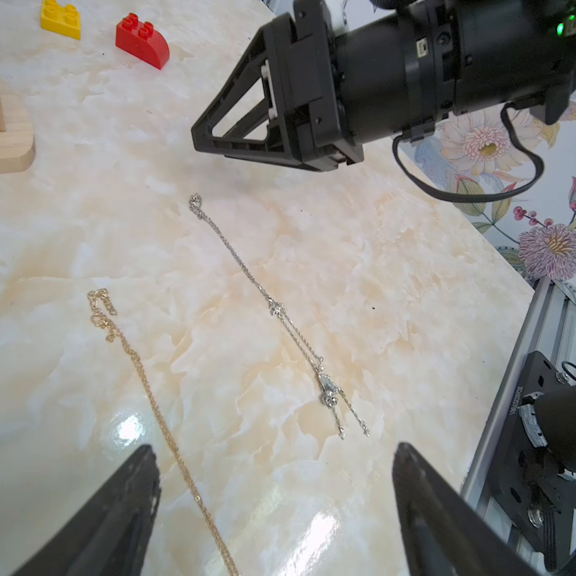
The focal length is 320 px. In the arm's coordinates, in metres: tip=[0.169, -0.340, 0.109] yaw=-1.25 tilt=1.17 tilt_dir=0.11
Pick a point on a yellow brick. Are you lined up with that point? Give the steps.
Yellow brick: at (58, 18)
Spot straight below the gripper: (193, 497)
Offset right in the image: about -0.187 m
Offset up in the image: about 0.349 m
Image right, in the arm's axes = (cos(yaw), sin(yaw)) = (cos(-1.25), sin(-1.25)) = (0.315, -0.949)
Image up, in the arm's axes = (-sin(yaw), cos(yaw)) = (0.949, 0.315)
Move = offset right * image right + offset up * image up = -0.187 * (0.315, -0.949) + 0.349 * (0.949, 0.315) = (0.272, 0.287) m
Target = tip + move = (0.169, -0.340) + (0.272, 0.287) = (0.441, -0.053) m
Distance to move = sqrt(0.272^2 + 0.287^2) = 0.395 m
Lined up (within 0.02 m)? 0.395 >= 0.02, so no
